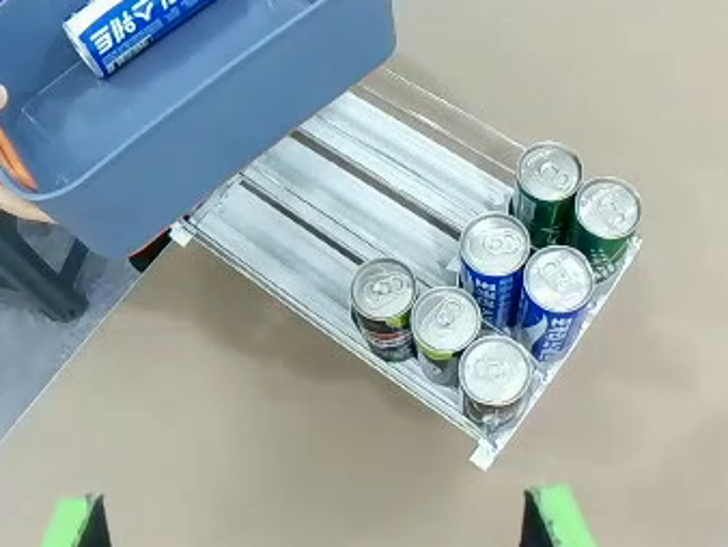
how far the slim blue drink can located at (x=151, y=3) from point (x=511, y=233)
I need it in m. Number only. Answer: 0.309
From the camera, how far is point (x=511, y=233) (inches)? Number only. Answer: 22.1
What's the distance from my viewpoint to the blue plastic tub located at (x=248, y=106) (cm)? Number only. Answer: 45.3
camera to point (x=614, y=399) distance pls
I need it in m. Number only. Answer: 0.647
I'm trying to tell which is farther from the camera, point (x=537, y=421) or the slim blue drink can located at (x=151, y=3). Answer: point (x=537, y=421)
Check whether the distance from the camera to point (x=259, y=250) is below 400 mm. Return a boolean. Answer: false
